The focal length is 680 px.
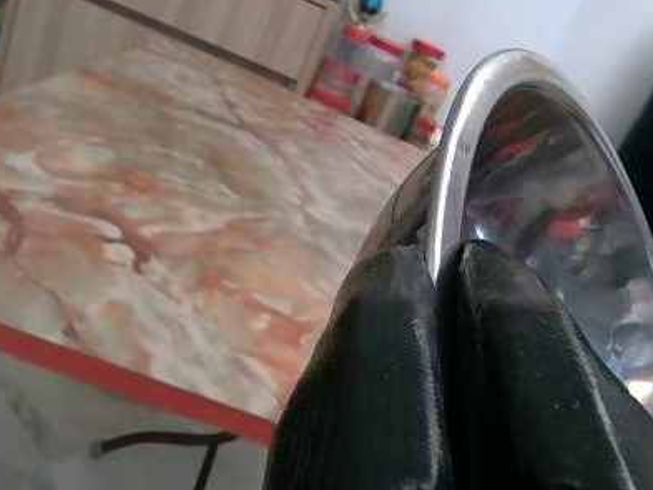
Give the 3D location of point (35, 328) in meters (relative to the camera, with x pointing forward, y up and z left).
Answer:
(0.368, -0.043, 0.152)

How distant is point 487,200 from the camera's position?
18.2 cm

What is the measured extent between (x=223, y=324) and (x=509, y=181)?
0.290 meters

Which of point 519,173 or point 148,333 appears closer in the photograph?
point 519,173

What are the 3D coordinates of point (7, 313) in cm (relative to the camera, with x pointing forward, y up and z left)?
(37.0, -3.6, 16.7)

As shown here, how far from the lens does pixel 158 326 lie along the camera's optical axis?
41.2 cm

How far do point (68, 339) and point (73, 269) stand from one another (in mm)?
72

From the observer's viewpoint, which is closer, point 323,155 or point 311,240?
point 311,240

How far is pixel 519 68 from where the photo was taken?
143mm

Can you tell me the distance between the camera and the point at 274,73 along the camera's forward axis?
1.274 meters

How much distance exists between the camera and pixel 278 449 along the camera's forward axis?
66 millimetres

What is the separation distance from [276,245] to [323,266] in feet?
0.144

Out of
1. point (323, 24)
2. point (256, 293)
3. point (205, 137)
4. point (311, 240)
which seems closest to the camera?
point (256, 293)

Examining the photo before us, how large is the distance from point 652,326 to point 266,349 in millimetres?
267

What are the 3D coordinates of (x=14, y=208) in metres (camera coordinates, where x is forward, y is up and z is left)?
(0.467, 0.025, 0.208)

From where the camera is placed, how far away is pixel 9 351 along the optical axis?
36.3 cm

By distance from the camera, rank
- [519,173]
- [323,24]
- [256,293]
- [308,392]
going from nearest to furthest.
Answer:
[308,392]
[519,173]
[256,293]
[323,24]

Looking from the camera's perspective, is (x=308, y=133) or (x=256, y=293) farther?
(x=308, y=133)

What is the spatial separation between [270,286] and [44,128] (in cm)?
26.1

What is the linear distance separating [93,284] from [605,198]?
0.321 m

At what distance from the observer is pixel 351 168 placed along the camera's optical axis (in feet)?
2.898

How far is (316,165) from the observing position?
0.830m

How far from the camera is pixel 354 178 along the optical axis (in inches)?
33.29
